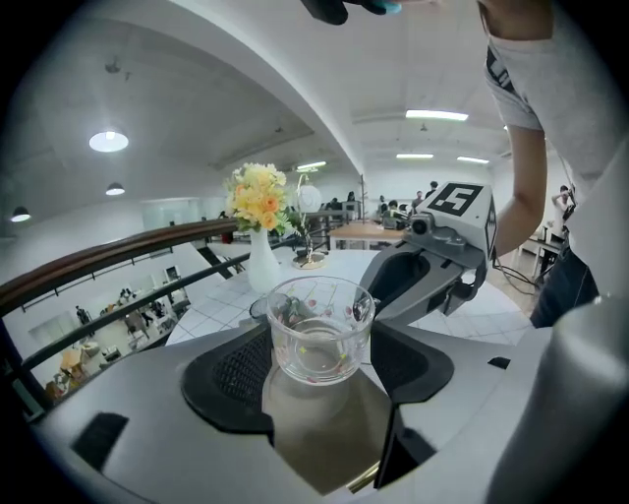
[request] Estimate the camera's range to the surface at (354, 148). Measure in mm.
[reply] 3290 mm
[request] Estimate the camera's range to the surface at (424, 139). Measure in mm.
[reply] 3418 mm
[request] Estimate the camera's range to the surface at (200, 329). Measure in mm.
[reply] 263 mm
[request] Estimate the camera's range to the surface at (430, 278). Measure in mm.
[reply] 116 mm
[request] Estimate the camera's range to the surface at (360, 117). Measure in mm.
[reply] 2946 mm
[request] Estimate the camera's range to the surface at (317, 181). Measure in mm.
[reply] 5830 mm
